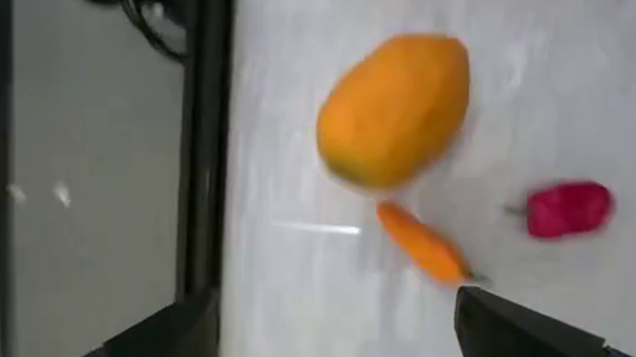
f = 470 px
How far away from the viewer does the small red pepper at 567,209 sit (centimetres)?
19.0 centimetres

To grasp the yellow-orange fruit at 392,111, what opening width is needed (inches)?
2.8 inches

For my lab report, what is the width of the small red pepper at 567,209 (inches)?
0.8 inches

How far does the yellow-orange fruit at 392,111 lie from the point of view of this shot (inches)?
7.1 inches

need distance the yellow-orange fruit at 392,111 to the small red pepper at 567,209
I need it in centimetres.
8.2 centimetres

